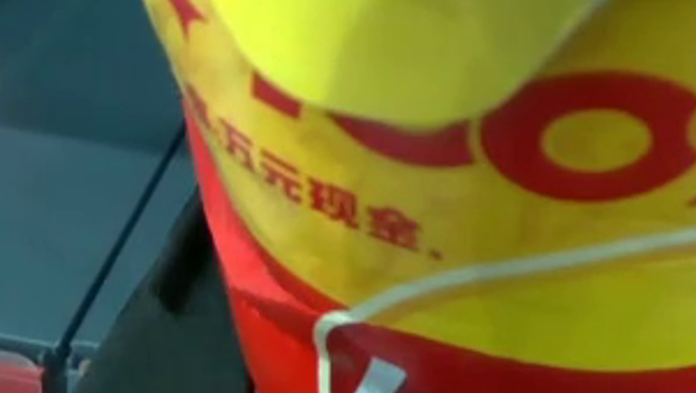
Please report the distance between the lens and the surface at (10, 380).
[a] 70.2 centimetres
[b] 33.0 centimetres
b

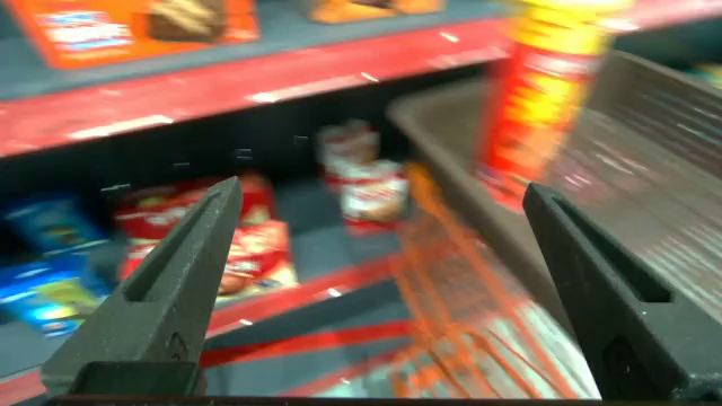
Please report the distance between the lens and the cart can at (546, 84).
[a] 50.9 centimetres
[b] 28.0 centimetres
b

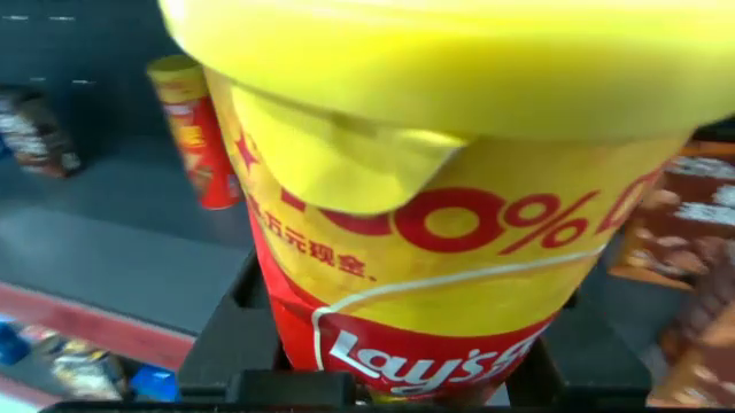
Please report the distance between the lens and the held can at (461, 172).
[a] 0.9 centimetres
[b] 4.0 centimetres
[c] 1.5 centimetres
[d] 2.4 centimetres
b

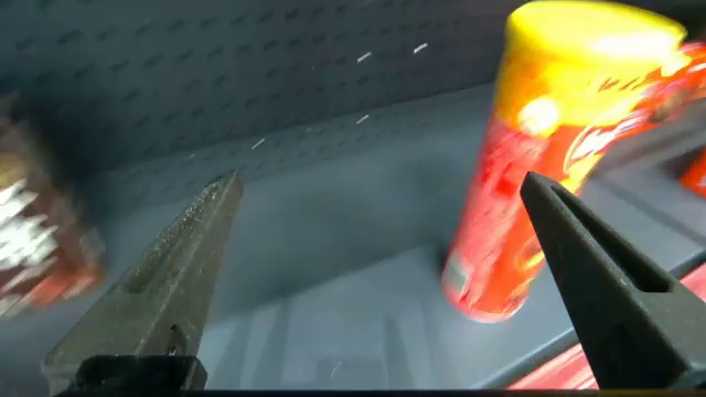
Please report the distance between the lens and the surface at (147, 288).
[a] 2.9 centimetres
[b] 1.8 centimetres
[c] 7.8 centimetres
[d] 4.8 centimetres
c

